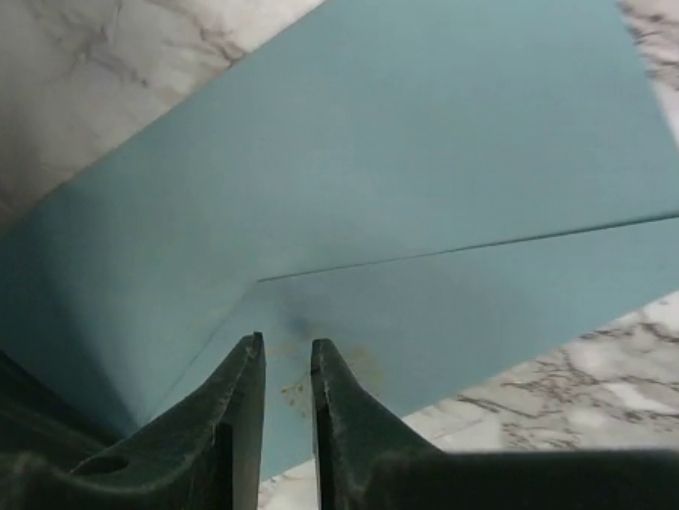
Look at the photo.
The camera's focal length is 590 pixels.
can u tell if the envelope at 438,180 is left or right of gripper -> Hmm, right.
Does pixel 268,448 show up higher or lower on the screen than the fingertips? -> Pixel 268,448 is lower in the picture.
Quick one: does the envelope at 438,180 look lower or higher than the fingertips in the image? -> The envelope at 438,180 is higher in the image.
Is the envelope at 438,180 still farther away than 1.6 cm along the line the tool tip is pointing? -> yes
